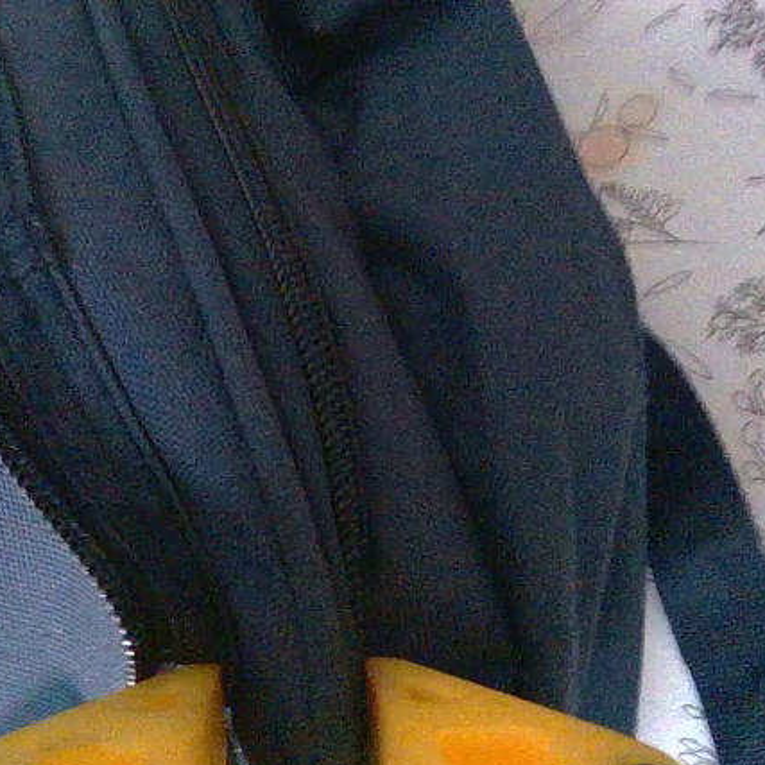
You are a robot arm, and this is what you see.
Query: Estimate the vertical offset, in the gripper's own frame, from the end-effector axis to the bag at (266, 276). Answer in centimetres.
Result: 5.0 centimetres up.
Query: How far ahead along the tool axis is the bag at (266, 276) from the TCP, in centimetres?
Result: About 2.5 centimetres.
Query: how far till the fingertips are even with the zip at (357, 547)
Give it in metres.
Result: About 0.009 metres.
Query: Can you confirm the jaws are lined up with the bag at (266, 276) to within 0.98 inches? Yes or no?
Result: No.
